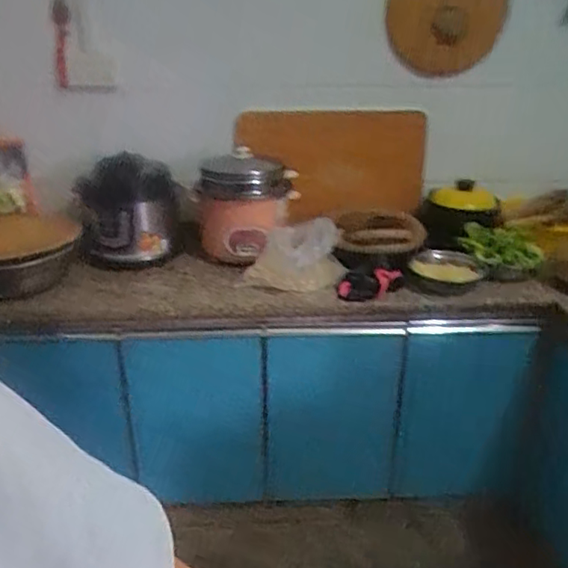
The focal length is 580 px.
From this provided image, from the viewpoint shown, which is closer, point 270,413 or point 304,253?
point 304,253

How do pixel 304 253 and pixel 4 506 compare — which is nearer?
pixel 4 506

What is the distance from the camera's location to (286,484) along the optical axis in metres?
1.71

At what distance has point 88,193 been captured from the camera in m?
1.59

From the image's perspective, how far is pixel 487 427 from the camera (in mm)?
1435

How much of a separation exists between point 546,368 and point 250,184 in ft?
2.74

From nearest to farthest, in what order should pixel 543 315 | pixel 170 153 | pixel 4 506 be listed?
1. pixel 4 506
2. pixel 543 315
3. pixel 170 153

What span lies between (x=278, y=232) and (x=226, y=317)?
0.809 ft

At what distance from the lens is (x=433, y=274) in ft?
4.84

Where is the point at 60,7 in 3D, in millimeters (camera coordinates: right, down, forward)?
(-570, -705, 1485)

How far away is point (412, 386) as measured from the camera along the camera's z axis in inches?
59.67

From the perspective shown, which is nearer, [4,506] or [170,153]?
[4,506]

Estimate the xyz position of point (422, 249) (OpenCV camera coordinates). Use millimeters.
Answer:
(371, -93, 1562)

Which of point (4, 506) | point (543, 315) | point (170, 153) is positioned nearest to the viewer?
point (4, 506)

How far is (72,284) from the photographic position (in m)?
1.49

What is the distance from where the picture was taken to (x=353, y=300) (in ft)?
4.88

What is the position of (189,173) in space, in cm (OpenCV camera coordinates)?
(-24.8, -29.1, 152.7)

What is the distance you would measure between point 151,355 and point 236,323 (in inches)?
15.37

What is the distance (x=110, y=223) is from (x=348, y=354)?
0.70 m

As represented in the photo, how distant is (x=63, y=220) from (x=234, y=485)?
896 mm

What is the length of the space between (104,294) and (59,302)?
0.12 meters

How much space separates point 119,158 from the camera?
1562mm

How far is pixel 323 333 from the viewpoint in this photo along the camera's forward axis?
1487 millimetres
